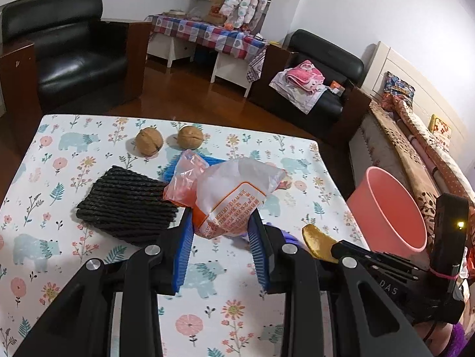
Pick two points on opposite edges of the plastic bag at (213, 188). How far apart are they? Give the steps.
Actual size ≈ 5.5 cm
Endpoints: (175, 170), (254, 209)
Apparent size = sqrt((254 - 175)^2 + (209 - 170)^2) = 88 px
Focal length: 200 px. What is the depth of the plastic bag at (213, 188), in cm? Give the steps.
Distance = focal length * actual size / apparent size = 200 * 5.5 / 88 = 12.5 cm
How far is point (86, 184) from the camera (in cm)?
19.6
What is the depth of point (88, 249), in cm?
14.8
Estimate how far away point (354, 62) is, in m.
1.48
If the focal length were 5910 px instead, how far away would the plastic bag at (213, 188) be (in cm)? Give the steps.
Distance = focal length * actual size / apparent size = 5910 * 5.5 / 88 = 369.4 cm
